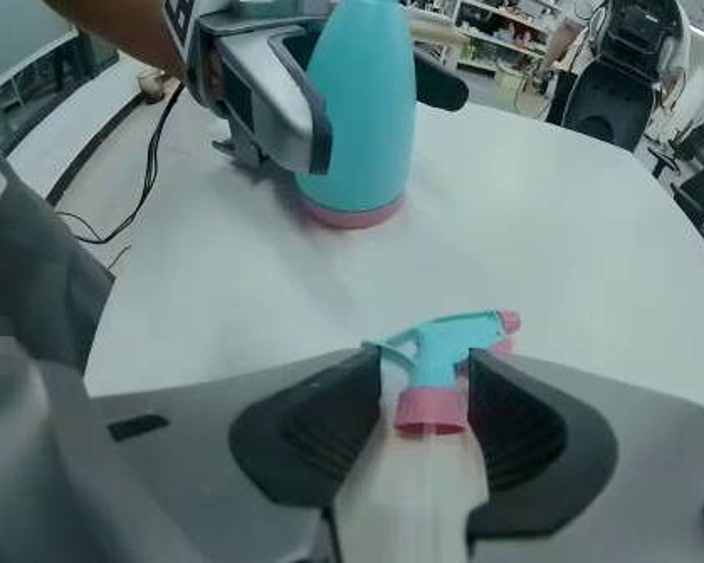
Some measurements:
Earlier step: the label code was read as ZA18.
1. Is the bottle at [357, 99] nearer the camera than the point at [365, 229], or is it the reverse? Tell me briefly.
The bottle at [357, 99].
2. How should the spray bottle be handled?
Grip gently, keep upright, avoid the trigger
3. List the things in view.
Spray bottle, teal bottle, grippers, white table, black cables, shelves, chair
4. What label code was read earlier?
The label code read earlier was ZA18.
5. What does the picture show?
A gripper's black-tipped jaws hold a teal-and-pink spray head over a white table, while another gripper is at a teal bottle with a pink base.
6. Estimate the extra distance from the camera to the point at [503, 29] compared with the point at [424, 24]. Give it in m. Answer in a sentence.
It's 1.285 metres deeper.
